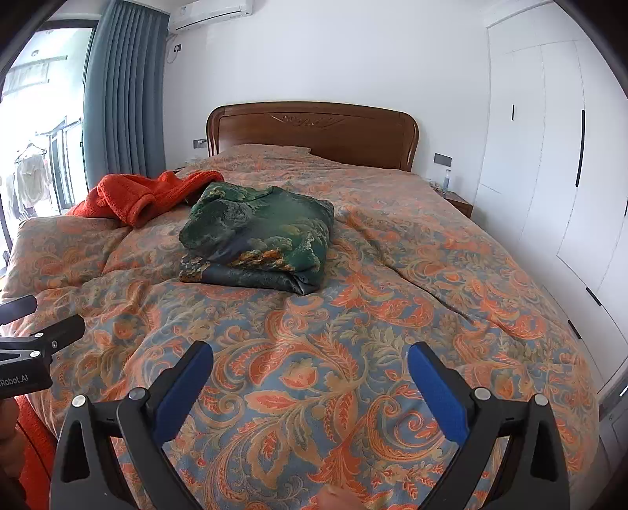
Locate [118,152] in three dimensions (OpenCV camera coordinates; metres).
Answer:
(-1.640, -1.013, 1.414)

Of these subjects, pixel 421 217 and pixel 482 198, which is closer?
pixel 421 217

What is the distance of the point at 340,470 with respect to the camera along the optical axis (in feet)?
0.57

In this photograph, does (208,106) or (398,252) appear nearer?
(398,252)

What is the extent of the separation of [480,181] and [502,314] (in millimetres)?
2059

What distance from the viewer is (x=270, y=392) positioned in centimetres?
24.5

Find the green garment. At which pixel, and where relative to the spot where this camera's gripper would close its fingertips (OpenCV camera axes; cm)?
[259, 239], offset (-8.4, -8.8, 27.0)

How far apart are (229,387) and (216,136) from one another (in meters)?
2.13

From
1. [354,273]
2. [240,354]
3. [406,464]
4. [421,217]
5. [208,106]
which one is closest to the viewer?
[406,464]

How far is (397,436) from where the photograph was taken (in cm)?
20.5

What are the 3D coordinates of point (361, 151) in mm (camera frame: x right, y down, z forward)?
(410, -935, 1717)

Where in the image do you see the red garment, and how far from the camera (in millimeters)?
(137, 196), 589 millimeters

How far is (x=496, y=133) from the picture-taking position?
136.8 cm

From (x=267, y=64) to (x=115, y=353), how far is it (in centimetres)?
223.9

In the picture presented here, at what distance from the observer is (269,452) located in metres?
0.19

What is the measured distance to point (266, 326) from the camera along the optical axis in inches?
13.03

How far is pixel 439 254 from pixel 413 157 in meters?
1.55

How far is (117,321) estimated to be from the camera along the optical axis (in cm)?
30.0

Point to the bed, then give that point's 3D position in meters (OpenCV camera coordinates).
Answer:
[393,353], at (0.116, 0.116, 0.308)

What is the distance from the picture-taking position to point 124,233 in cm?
55.3
